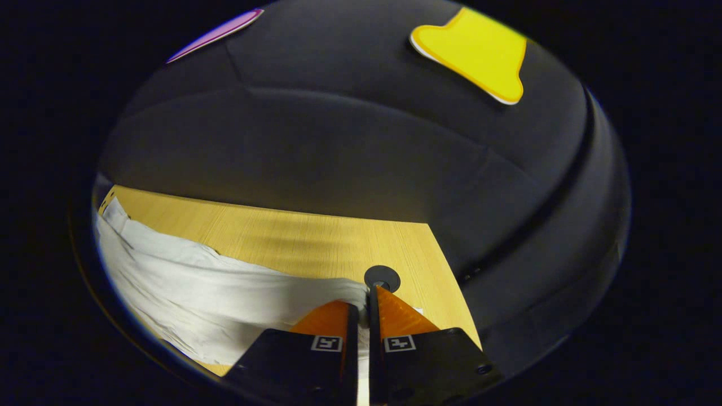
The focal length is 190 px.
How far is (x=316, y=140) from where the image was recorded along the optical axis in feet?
0.577

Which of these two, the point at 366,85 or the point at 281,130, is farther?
the point at 281,130

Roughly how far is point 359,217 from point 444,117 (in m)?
0.224

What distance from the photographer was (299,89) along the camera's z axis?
4.84 inches

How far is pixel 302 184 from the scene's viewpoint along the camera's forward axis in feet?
0.749

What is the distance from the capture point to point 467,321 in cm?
17.7

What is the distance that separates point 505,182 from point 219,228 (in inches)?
19.78

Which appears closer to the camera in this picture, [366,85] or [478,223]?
[366,85]

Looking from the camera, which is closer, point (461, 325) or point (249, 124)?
point (249, 124)

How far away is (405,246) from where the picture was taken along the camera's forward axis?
0.287 metres

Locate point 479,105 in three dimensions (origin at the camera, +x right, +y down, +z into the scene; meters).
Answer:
(0.139, -0.138, 0.149)

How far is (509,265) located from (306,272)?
0.434 m

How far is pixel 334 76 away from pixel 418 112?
94 mm

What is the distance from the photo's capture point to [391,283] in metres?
0.225

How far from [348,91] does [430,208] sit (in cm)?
25.1

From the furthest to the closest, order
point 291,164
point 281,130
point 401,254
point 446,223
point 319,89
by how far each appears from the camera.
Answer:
point 446,223 → point 401,254 → point 291,164 → point 281,130 → point 319,89

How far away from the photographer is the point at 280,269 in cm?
20.5

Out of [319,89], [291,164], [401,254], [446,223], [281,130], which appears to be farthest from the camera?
[446,223]

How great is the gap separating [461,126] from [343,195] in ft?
0.625

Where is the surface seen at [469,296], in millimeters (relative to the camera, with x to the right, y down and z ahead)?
(298, 280, 380)

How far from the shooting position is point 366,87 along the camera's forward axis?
0.132 m

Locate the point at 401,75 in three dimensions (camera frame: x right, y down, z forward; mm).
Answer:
(37, -139, 123)

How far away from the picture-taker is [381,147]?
19.3cm
